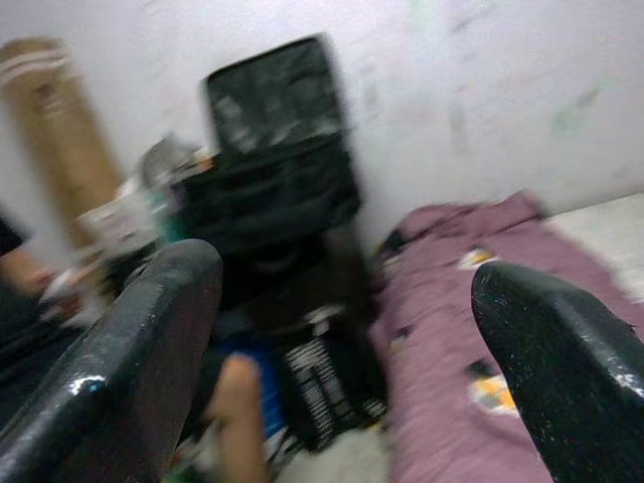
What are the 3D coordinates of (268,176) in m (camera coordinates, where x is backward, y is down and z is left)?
(-0.958, -0.148, 0.134)

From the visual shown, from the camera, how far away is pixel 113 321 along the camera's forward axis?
2.48 inches

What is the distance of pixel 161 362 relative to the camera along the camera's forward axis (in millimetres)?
66

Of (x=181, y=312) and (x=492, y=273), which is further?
(x=492, y=273)

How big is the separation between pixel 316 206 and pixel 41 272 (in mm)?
624

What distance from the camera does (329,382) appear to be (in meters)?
1.16

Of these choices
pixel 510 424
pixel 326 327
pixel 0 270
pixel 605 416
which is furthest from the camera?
pixel 326 327

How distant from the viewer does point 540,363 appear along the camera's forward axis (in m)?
0.08

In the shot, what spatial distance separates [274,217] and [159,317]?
3.032 feet

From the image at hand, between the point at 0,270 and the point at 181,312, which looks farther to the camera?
the point at 0,270

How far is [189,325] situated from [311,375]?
1131 mm

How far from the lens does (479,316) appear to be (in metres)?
0.10

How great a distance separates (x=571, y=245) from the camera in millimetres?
956

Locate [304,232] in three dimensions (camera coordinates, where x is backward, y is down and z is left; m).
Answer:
(-0.984, -0.017, 0.051)

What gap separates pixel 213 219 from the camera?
1015 millimetres

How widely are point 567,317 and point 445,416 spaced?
629mm

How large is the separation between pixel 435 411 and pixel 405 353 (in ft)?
0.61

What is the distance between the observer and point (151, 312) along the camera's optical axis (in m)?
0.07

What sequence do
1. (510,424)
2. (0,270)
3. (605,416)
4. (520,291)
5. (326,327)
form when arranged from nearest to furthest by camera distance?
(605,416) → (520,291) → (510,424) → (0,270) → (326,327)

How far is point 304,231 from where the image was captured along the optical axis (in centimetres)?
98.2

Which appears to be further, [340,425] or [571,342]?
[340,425]

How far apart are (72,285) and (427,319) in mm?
767

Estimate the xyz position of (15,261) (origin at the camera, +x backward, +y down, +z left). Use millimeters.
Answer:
(-884, 46, 672)
